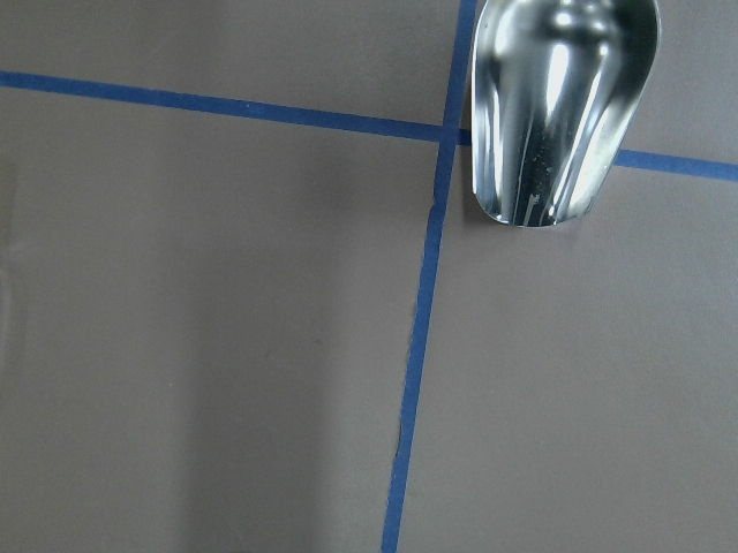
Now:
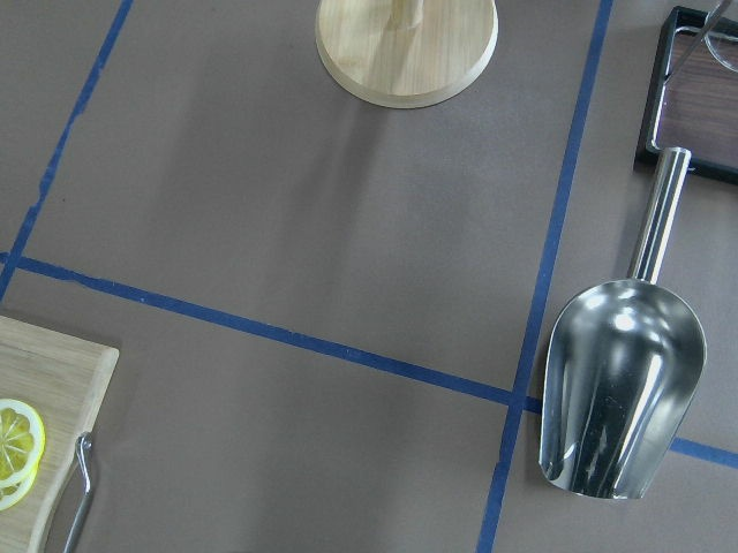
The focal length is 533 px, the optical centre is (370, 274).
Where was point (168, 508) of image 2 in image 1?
[80, 305]
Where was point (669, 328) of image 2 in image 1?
[617, 9]
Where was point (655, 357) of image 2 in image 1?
[600, 53]
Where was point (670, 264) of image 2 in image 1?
out of view
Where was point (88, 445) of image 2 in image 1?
out of view
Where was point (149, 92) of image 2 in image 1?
out of view
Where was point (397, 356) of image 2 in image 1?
[306, 104]
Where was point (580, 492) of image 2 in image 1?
[523, 224]
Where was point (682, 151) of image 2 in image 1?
out of view
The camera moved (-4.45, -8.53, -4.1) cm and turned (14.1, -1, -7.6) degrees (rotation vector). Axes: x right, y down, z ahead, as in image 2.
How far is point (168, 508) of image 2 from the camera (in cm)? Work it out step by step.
Same point in image 1: (80, 305)
Lens distortion: small
With the camera's turn undone = (80, 305) rotated by (-14.1, 1, 7.6) degrees = (71, 400)
Disparity in y = 400 - 508 = -108 px
Pixels from centre = 400 - 274 = 126 px
Depth = (focal length * move down - pixels from centre * move ahead) / disparity = (533 * (-8.53) - 126 * (-4.1)) / (-108) = (-4546.49 - (-516.6)) / (-108) = -4029.89 / (-108) = 37.3 cm
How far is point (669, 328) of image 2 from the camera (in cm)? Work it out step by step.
Same point in image 1: (617, 9)
Lens distortion: small
With the camera's turn undone = (617, 9) rotated by (-14.1, 1, 7.6) degrees = (631, 188)
Disparity in y = 188 - 328 = -140 px
Pixels from centre = 188 - 274 = -86 px
Depth = (focal length * move down - pixels from centre * move ahead) / disparity = (533 * (-8.53) - (-86) * (-4.1)) / (-140) = (-4546.49 - 352.6) / (-140) = -4899.09 / (-140) = 35.0 cm
